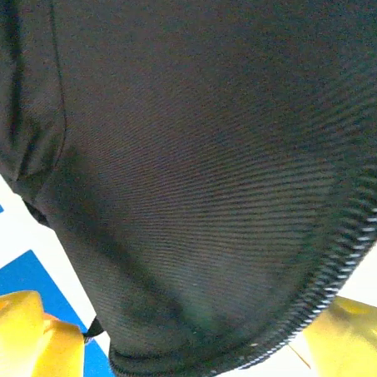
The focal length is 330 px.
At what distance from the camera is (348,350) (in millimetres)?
72

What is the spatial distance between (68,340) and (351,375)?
0.104 m

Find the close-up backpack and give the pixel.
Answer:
[220,158]

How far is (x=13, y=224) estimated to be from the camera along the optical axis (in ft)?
2.355

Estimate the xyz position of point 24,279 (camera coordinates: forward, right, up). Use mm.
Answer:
(683, -357, -198)

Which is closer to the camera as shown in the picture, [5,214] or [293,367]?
[293,367]

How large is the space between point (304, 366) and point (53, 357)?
281 mm

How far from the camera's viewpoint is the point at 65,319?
26.79 inches

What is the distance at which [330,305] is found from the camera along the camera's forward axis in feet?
0.268

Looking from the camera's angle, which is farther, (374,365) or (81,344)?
(81,344)

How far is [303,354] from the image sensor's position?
1.018 feet

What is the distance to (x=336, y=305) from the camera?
0.083 metres

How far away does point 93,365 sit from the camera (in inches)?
26.17

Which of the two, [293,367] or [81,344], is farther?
[293,367]

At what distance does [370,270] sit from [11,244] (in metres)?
0.715

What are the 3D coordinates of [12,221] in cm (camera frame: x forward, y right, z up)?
(71.9, -40.5, -7.6)

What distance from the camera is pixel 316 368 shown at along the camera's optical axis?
8.7cm

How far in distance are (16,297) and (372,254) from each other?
0.609 feet
